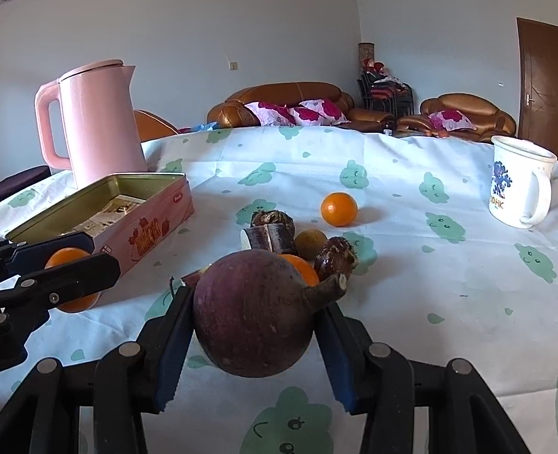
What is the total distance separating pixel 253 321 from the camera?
0.092 meters

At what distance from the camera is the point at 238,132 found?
0.506 meters

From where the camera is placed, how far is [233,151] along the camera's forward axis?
488mm

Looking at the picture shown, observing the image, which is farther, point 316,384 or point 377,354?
point 316,384

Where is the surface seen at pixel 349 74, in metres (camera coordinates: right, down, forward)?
(1.140, -2.325, 3.945)

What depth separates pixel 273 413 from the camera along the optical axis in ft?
0.427

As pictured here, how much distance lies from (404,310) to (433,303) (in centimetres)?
2.6

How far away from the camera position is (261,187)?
1.360 feet

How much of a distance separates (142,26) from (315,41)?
7.652ft

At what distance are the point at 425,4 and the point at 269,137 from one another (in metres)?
4.479

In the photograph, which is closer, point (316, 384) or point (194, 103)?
point (316, 384)

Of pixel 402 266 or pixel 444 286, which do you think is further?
pixel 402 266

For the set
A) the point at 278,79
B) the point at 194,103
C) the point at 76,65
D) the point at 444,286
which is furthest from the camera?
the point at 278,79

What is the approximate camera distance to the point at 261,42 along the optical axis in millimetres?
2847

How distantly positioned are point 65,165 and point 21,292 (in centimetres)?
46.1

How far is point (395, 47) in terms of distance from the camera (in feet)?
11.746

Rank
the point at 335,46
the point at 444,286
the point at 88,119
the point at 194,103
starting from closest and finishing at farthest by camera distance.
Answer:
the point at 444,286, the point at 88,119, the point at 194,103, the point at 335,46

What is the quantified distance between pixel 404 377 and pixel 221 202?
0.334m

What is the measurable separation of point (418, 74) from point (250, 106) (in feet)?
9.127

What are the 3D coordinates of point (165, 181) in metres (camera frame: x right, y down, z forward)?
(-0.146, -0.058, 0.351)

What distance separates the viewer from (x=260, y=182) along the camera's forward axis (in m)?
0.431

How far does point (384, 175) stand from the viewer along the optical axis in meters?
0.410

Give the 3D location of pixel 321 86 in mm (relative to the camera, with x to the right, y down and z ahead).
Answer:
(573, -1755, 3336)
